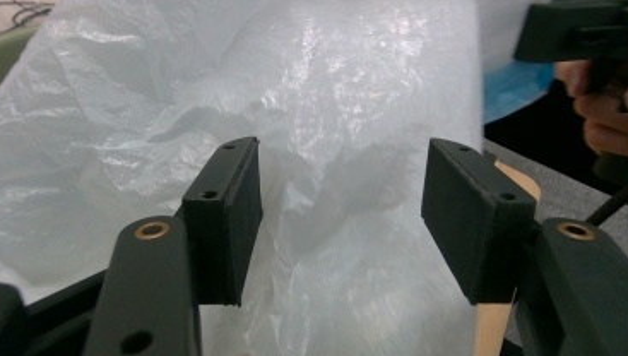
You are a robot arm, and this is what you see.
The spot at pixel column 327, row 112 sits 0.150 metres from the camera.
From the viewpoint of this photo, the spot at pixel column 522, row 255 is 0.076 metres away.
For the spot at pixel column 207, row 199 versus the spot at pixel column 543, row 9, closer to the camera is the spot at pixel column 207, row 199.
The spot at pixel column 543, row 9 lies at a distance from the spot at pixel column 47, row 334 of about 0.190 metres.
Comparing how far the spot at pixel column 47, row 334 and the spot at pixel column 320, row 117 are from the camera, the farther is the spot at pixel column 320, row 117.
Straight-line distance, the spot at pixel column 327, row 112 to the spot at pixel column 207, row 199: 0.085 metres.
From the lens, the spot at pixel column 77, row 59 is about 0.139 metres away.
